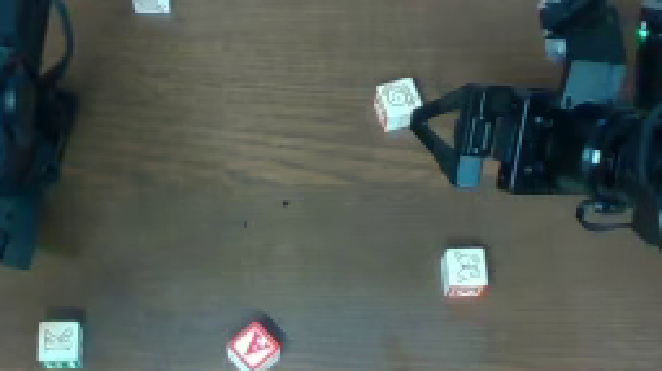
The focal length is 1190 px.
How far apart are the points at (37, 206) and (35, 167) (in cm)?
4.1
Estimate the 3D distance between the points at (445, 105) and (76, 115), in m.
0.273
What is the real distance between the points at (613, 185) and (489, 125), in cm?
8.5
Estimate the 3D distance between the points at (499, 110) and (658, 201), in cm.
15.2
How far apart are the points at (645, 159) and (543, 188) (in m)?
0.081
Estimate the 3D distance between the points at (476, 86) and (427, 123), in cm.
6.7
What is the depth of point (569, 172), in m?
0.738
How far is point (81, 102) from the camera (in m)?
0.875
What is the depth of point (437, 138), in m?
0.786
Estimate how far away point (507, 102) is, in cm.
74.7
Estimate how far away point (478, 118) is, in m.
0.737
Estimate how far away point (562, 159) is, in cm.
74.0
